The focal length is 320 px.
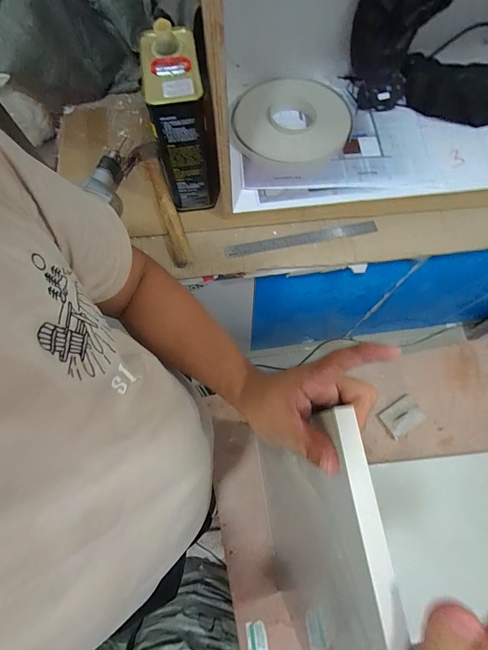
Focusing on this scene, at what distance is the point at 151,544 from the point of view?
0.27m

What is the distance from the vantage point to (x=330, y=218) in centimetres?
70.6

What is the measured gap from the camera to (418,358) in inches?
35.96

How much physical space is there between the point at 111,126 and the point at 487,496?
1304mm

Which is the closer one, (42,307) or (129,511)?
(42,307)

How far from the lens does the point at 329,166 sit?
70.6 cm

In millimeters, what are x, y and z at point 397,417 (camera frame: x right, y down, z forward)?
(400, 241, 846)

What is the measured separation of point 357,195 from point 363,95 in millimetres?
275

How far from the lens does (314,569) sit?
0.75 m

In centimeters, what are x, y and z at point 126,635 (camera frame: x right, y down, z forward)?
(-32.5, 86.2, 89.8)

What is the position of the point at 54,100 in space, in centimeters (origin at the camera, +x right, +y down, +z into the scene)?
(-45.3, -53.7, 77.5)

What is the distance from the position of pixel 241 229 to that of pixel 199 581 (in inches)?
43.22

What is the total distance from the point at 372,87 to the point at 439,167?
25.1 cm

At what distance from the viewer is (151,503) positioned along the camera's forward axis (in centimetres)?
27.3

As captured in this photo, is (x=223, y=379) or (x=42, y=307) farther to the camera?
(x=223, y=379)

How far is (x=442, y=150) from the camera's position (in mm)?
734

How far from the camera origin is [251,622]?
72.3cm

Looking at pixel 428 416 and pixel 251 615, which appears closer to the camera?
pixel 251 615

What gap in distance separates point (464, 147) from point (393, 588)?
87.9 centimetres

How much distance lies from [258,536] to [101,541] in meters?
0.67

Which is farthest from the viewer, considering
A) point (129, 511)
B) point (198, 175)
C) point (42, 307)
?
point (198, 175)

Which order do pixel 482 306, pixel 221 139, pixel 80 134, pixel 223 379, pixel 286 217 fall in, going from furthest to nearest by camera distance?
pixel 482 306, pixel 80 134, pixel 286 217, pixel 221 139, pixel 223 379

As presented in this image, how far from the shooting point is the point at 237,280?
0.77 metres
